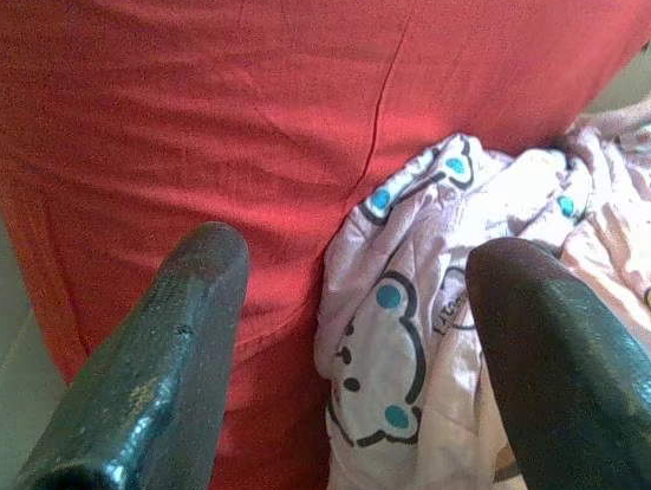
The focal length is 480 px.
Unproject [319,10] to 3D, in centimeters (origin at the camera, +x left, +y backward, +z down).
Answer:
(0.4, -29.0, -14.5)

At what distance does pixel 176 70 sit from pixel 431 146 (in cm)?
39.2

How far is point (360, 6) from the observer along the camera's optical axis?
0.310m

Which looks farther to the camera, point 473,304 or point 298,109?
point 298,109

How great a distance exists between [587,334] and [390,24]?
12.71 inches

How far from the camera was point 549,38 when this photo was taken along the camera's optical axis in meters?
0.536

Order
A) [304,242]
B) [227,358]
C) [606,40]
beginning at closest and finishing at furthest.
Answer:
[227,358] < [304,242] < [606,40]

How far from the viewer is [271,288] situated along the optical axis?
0.475 metres

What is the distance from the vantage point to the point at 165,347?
6.2 centimetres

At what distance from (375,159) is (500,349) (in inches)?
15.33

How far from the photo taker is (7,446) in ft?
1.819

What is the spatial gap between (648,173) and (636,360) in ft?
2.684

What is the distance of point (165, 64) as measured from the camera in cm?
25.7

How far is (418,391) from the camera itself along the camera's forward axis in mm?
501

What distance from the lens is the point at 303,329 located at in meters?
0.578

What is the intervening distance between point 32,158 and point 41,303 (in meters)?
0.149

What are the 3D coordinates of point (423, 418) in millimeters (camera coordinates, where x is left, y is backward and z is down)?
(-97, -484, 172)

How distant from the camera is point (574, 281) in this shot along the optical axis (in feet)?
0.250

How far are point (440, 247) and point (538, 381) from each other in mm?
452

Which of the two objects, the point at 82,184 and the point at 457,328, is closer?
the point at 82,184

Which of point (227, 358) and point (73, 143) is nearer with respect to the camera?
point (227, 358)

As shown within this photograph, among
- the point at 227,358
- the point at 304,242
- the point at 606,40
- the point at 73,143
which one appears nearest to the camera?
the point at 227,358

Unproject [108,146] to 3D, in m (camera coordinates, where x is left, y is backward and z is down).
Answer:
(0.126, -0.273, -0.057)
